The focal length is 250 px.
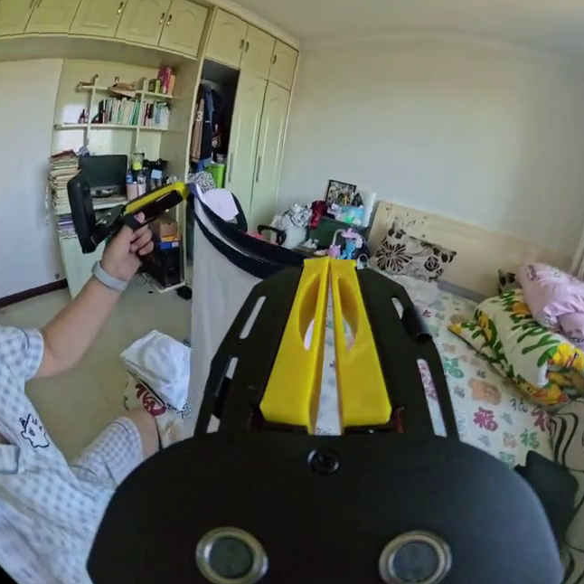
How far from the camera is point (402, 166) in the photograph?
1.916 metres

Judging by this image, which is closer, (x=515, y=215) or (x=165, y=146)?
(x=515, y=215)

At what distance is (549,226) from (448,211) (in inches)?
34.30

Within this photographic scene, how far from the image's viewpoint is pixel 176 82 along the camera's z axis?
5.799 ft

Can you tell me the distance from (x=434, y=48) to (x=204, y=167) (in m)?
2.439

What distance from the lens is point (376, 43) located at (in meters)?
1.606

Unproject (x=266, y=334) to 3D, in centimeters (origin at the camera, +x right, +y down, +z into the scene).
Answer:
(-0.9, 1.4, 8.4)

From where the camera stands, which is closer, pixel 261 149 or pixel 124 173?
pixel 124 173

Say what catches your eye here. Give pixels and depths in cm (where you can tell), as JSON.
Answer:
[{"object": "white t-shirt", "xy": [220, 314]}, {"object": "bed", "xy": [482, 395], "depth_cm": 84.3}]

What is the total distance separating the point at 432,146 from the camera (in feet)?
5.515

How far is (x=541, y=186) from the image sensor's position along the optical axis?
120.0 centimetres

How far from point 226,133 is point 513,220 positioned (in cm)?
272.8

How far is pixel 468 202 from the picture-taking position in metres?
1.640

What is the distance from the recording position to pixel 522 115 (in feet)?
3.589

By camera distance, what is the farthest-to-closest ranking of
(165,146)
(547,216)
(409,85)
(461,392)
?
(165,146), (409,85), (547,216), (461,392)

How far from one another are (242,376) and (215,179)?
2.586 meters

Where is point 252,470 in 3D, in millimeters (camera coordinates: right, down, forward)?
(-10, 38, 47)

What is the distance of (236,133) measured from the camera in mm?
2146
